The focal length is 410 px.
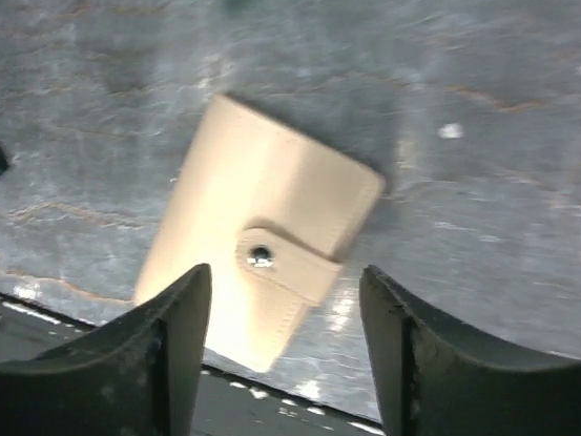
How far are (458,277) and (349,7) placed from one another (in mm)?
126

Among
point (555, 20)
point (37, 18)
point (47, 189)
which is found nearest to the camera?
point (555, 20)

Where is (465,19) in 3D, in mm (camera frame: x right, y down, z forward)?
(68, -77, 160)

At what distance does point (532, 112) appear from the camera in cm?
16.7

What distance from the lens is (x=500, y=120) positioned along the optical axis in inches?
6.64

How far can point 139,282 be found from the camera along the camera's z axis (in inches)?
8.09

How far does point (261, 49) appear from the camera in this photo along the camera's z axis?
172mm

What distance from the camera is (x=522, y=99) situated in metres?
0.17

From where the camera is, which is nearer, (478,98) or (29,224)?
(478,98)

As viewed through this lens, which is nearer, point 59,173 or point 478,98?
point 478,98

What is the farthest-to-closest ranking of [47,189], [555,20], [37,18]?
[47,189] → [37,18] → [555,20]

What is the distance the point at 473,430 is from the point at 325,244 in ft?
0.37

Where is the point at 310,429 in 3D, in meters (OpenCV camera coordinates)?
(0.011, 0.114, 0.220)

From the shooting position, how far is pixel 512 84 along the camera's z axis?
0.17 metres

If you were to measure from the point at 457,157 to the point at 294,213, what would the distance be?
7.3cm

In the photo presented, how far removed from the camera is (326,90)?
6.82 inches

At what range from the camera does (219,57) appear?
6.86 inches

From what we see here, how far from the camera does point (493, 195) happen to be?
0.18m

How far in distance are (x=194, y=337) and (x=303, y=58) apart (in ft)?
0.39

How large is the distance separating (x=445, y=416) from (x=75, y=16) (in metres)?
0.20

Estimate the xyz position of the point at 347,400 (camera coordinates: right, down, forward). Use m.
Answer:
(0.030, 0.096, 0.213)

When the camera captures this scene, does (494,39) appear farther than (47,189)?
No

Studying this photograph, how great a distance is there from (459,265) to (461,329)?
0.11 meters
